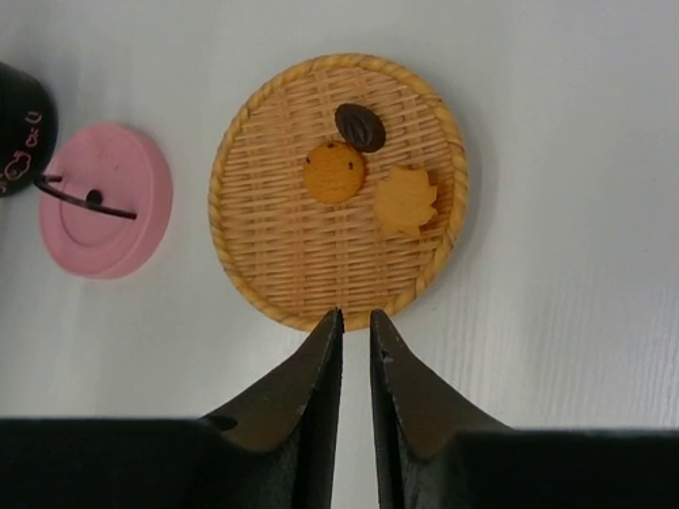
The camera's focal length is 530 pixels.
**How much distance lies between pixel [297, 123] and pixel [378, 247], point to point, in centimeters?**
10.3 centimetres.

**How much distance lies between the round orange woven plate at [278, 274] and pixel [564, 134], point to point, in centimeters?**
19.6 centimetres.

**How much distance lies between pixel [523, 228] and pixel [239, 129], point to point, in centimeters?**
19.9 centimetres.

**How much distance lies between pixel [397, 153] and pixel [300, 414], point to point, in centimeters?**
26.8 centimetres.

**Please report how much more distance separates the camera from pixel [297, 123] than from pixel [300, 414]. Measure in centimeters.**
27.9 centimetres.

**What depth would a depth sensor at the camera report for the round orange woven plate at [278, 274], in centimeters?**
35.2 centimetres.

